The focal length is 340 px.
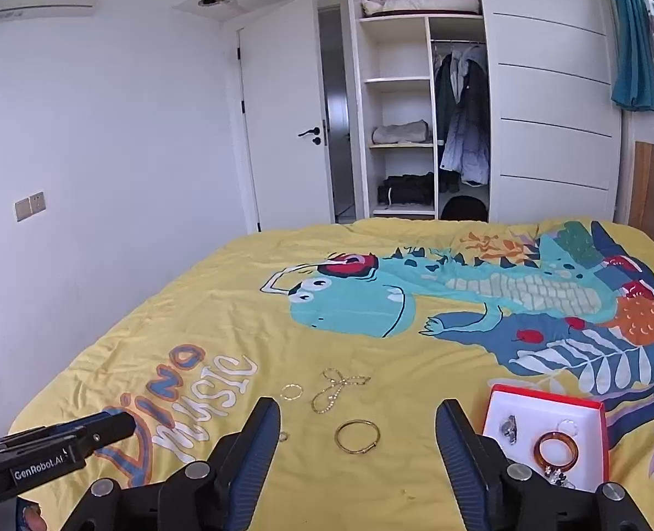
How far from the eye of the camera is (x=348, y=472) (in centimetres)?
41.0

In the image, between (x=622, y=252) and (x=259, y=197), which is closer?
(x=622, y=252)

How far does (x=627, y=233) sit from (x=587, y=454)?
0.912 m

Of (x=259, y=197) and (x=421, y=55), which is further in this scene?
(x=259, y=197)

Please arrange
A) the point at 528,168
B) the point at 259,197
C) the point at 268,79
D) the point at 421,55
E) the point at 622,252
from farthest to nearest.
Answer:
the point at 259,197 > the point at 268,79 > the point at 421,55 > the point at 528,168 > the point at 622,252

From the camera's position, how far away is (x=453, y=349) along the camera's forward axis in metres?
0.625

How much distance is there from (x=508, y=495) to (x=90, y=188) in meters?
1.960

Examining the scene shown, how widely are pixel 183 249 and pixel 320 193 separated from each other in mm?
983

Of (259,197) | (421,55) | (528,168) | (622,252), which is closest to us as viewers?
(622,252)

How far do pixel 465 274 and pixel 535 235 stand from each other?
1.586 ft

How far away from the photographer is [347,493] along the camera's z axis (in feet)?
1.233

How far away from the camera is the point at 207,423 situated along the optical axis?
0.513 meters

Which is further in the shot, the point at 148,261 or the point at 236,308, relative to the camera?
the point at 148,261

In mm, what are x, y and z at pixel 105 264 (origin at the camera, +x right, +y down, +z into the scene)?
(-1212, -52, 1574)

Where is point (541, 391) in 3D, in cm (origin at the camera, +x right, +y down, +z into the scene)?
(34.2, 19.1, 43.5)

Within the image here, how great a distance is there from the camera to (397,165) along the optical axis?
6.758 feet

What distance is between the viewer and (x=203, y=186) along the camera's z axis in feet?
7.541

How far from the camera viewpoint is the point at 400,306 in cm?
81.0

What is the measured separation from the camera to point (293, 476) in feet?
1.349

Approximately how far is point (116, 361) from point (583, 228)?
1.554m

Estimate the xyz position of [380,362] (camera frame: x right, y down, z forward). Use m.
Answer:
(0.102, 0.184, 0.624)

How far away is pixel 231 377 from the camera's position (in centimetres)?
63.2

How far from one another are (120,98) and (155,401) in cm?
178.5
